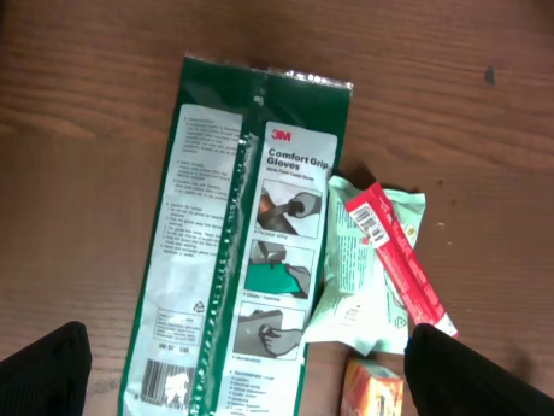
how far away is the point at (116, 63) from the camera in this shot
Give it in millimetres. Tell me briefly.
Depth: 306 millimeters.
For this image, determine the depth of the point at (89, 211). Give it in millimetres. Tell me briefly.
Approximately 293 millimeters.
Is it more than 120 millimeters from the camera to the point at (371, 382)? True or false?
True
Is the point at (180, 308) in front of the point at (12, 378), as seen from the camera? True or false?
False
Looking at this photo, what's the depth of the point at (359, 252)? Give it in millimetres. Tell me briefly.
Around 295 millimeters.
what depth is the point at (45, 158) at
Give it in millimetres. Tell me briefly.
Roughly 290 millimeters.
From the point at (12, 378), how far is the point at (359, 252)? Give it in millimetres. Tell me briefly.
About 252 millimeters.
